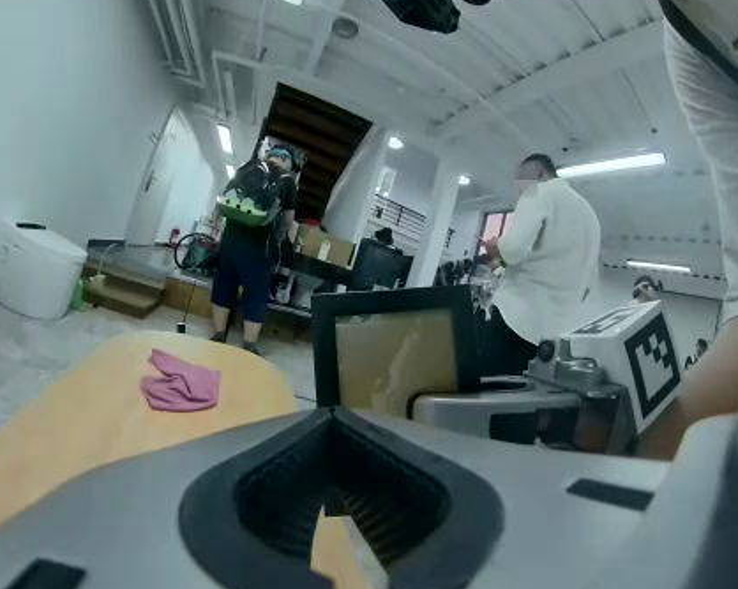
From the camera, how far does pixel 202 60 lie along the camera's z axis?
6.033 feet

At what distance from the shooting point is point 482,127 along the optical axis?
266.6 centimetres

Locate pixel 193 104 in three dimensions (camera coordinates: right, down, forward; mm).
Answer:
(-2481, -2797, 2833)

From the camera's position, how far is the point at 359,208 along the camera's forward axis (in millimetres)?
2986

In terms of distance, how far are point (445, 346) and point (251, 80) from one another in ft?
12.107

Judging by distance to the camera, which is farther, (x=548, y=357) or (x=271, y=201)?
(x=271, y=201)

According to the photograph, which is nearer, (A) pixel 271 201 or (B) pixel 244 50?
(A) pixel 271 201

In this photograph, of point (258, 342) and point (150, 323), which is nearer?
point (150, 323)

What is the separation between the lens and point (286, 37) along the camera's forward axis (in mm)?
1804

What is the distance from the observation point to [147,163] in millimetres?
2398

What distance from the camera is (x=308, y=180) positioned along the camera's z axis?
3.752 metres

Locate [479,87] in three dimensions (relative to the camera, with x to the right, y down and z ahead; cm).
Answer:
(109.9, -190.4, 205.9)

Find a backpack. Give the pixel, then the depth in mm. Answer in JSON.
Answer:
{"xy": [249, 200], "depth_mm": 1267}

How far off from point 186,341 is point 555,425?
0.832m

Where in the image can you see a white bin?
(39, 272)

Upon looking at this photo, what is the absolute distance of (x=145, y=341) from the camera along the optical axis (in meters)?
0.552

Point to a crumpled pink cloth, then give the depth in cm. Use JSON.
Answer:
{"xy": [182, 381], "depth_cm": 45.0}

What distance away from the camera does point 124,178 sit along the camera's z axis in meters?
2.011

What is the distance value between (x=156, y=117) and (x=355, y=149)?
2596mm

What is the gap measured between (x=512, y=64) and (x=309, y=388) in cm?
295.7
